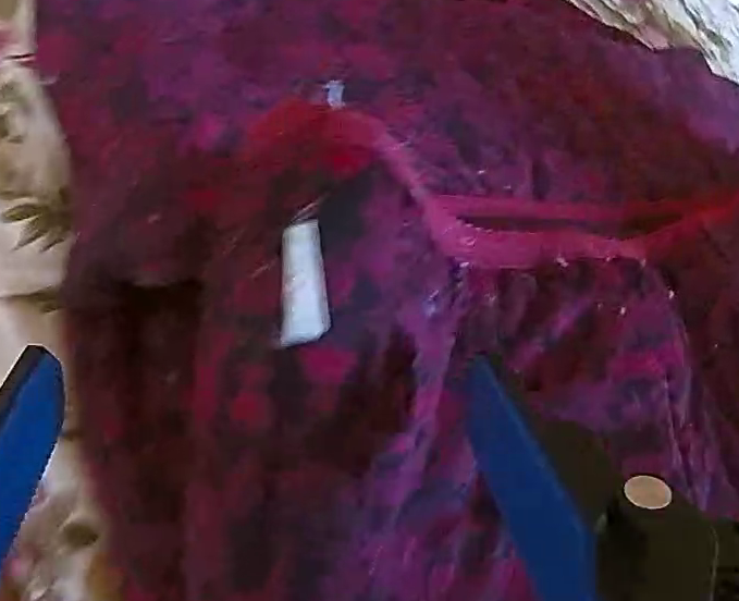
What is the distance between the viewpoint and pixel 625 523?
0.077 metres

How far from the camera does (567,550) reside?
0.081 meters

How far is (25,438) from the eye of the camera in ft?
0.301

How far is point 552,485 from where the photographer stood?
0.288 feet

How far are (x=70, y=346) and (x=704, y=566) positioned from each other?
17.8cm

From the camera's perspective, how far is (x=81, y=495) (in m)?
0.172

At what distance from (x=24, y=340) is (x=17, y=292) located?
0.019 m

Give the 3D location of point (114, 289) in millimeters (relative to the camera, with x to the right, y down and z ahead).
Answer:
(-76, -2, 192)

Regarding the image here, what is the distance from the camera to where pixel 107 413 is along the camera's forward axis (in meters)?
0.179

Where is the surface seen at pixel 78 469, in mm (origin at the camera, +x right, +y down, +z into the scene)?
(-80, 51, 175)

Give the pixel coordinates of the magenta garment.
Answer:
(482, 170)

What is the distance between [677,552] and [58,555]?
15.4 centimetres

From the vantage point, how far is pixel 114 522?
0.167 m

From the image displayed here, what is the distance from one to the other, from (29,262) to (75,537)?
0.316ft

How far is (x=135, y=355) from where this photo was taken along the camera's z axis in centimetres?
18.9
